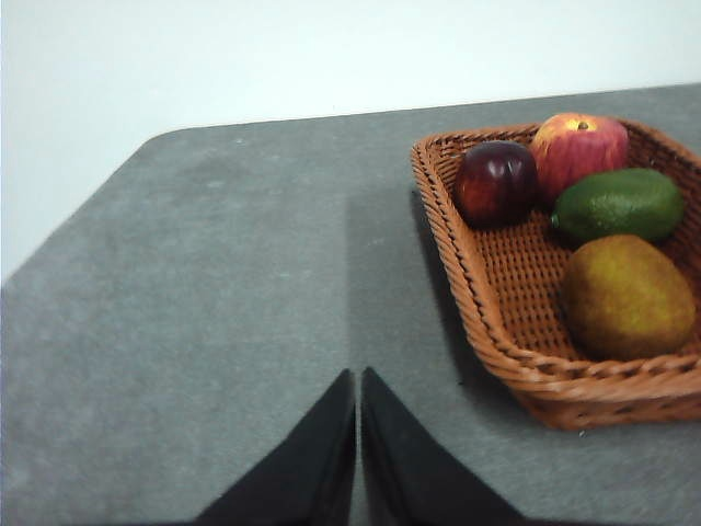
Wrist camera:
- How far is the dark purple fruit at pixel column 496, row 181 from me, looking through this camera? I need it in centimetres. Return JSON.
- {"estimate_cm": 35.7}
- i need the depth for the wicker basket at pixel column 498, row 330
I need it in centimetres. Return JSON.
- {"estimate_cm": 21.7}
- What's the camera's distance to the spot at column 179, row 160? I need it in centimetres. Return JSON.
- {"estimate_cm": 61.3}
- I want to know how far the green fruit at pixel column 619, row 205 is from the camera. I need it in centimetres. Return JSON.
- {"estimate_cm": 31.9}
